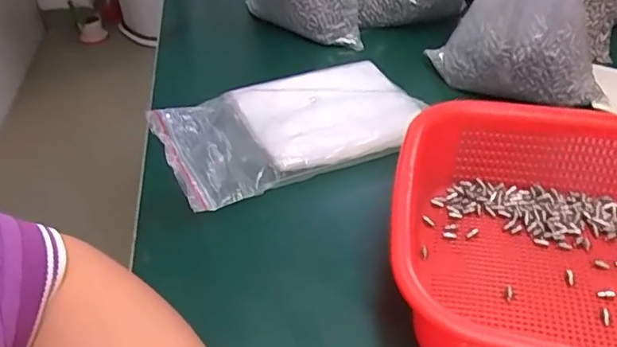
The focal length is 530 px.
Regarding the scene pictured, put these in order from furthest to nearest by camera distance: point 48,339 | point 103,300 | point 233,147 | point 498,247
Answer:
1. point 233,147
2. point 498,247
3. point 103,300
4. point 48,339

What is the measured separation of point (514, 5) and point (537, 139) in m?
0.130

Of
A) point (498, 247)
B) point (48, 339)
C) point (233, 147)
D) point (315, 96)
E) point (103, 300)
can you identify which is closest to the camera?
point (48, 339)

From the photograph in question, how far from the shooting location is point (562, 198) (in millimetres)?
401

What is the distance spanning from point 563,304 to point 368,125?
207 mm

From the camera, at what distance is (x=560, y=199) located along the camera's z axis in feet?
1.314

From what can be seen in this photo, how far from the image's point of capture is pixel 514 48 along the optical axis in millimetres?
454

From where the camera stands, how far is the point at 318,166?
1.427 feet

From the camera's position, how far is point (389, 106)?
18.59 inches

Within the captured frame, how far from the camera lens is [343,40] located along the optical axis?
0.608 metres

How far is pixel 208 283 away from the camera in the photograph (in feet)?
1.357

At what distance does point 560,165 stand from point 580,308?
114 mm

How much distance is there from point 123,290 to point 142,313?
2.0 cm

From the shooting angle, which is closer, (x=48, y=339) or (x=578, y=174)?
(x=48, y=339)

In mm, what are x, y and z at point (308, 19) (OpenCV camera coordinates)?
(0, -172, 596)

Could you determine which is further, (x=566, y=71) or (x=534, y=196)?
(x=566, y=71)

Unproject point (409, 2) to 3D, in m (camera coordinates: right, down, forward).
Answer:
(0.115, -0.193, 0.602)

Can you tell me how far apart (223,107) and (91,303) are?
0.261 metres

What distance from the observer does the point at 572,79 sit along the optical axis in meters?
0.486

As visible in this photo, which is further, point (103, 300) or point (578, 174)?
point (578, 174)

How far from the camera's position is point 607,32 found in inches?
21.73

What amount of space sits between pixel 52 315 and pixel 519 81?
0.416 metres

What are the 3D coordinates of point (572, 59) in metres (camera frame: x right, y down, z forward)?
(0.234, -0.101, 0.471)
